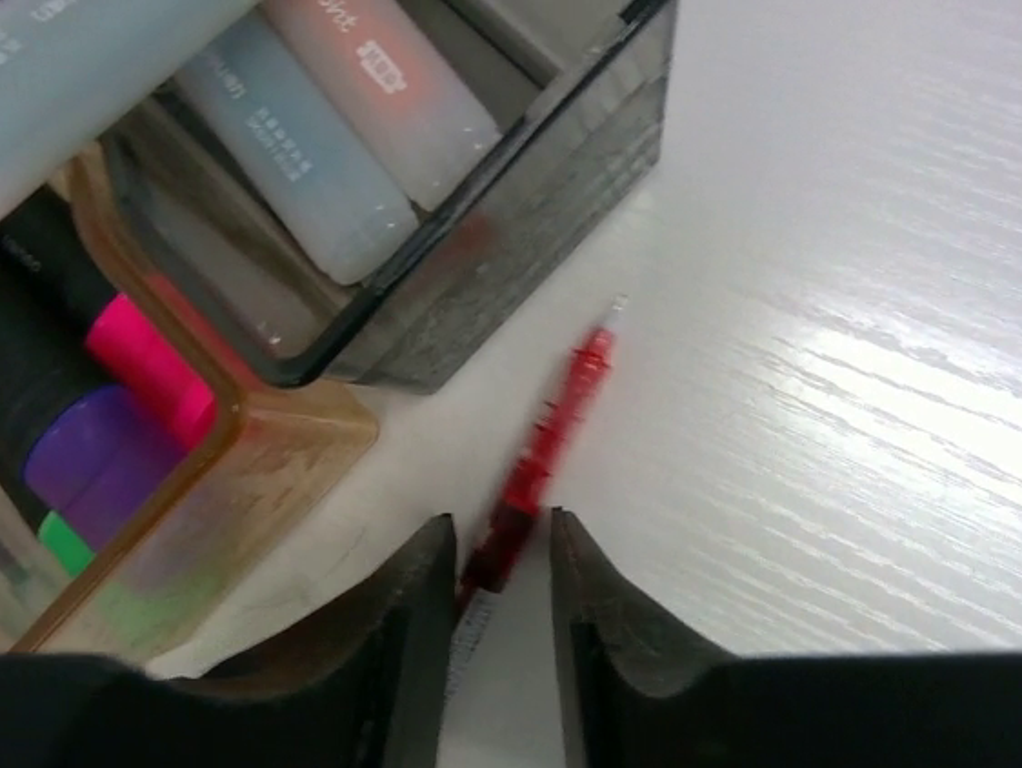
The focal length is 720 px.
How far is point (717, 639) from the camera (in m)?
0.147
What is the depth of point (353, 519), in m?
0.160
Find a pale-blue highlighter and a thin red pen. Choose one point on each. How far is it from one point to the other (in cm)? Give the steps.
Pale-blue highlighter: pixel (297, 151), depth ≈ 14.8 cm
Thin red pen: pixel (561, 415), depth ≈ 15.3 cm
Difference across the image ≈ 7.7 cm
Depth difference = 15.3 - 14.8 = 0.5 cm
Straight-line distance = √(difference across the image² + depth difference²) = √(7.7² + 0.5²) = 7.7 cm
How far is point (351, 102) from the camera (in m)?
0.149
